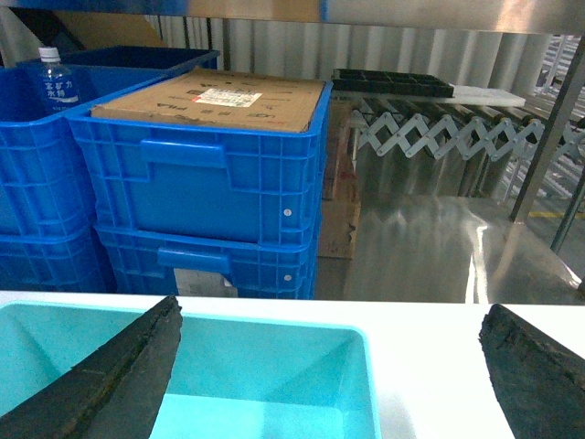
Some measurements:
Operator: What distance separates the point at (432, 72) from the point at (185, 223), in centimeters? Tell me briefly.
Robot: distance from the point at (432, 72) to the point at (185, 223) is roughly 174.1 cm
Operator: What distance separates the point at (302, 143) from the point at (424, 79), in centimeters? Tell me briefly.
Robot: distance from the point at (302, 143) to the point at (424, 79) is roughly 138.0 cm
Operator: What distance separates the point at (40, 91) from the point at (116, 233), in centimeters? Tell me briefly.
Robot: distance from the point at (40, 91) to the point at (116, 233) is roughly 50.7 cm
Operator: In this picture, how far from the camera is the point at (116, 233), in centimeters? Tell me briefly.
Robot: The camera sees the point at (116, 233) at a depth of 52.4 cm.
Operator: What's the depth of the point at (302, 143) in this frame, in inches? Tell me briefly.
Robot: The range from the camera to the point at (302, 143) is 17.1 in.
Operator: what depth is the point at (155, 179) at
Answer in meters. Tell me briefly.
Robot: From where the picture was taken, the point at (155, 179) is about 0.479 m away.
